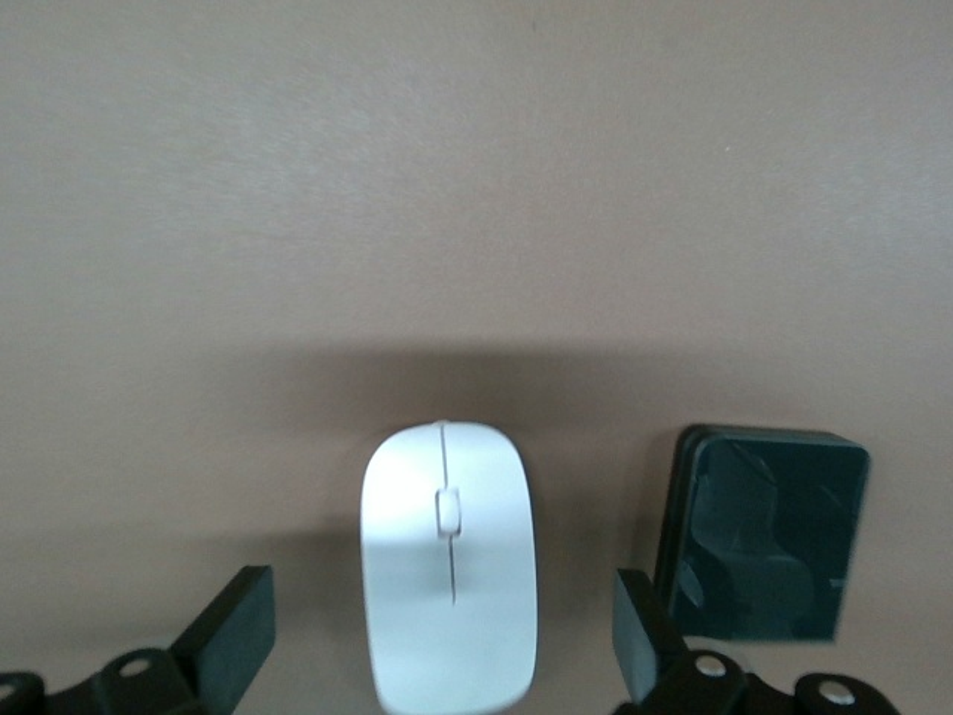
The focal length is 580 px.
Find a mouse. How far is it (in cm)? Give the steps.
Location: (447, 563)
Edge pixels: (362, 572), (536, 565)
Size in the image = sqrt((536 - 362)^2 + (572 - 565)^2) = 174 px
Real size ≈ 5.7 cm
Depth = focal length * real size / size in the image = 580 * 5.7 / 174 = 19.0 cm
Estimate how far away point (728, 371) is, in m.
0.217
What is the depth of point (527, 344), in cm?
20.4
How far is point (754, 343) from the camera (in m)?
0.217
